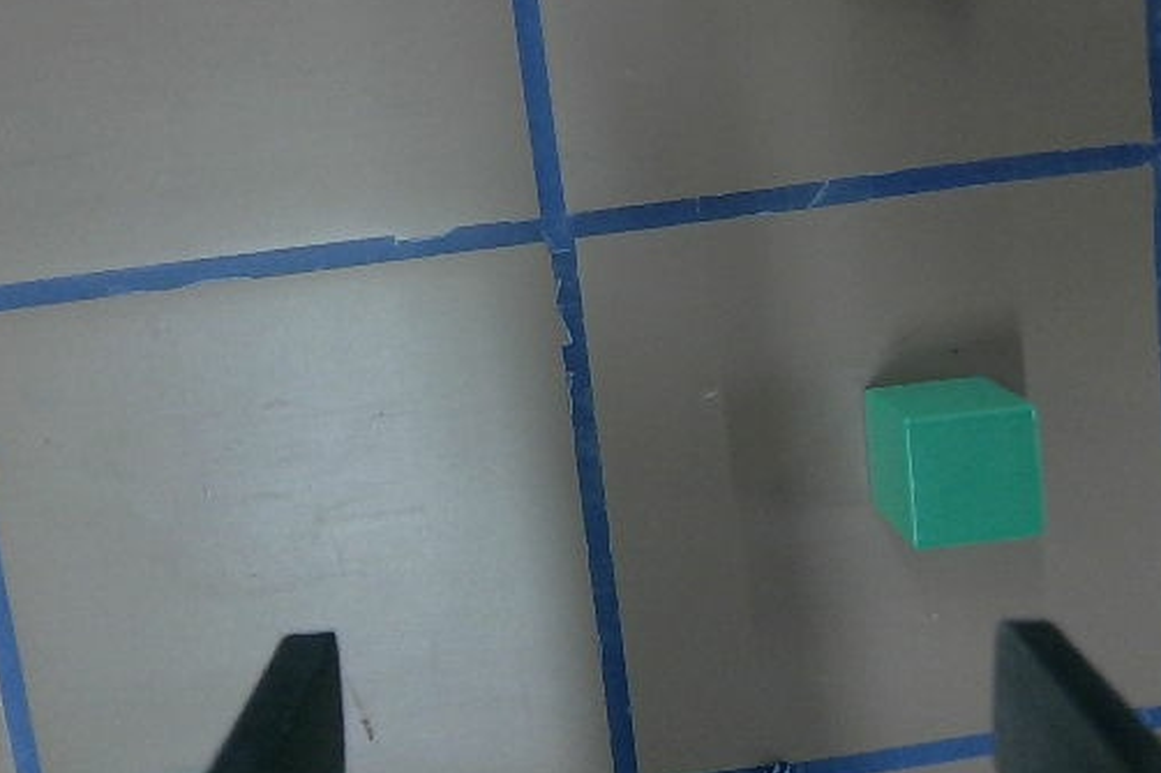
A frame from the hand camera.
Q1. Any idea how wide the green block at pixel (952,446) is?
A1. Something like 6 cm.

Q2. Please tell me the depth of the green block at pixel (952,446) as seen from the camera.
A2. About 39 cm from the camera.

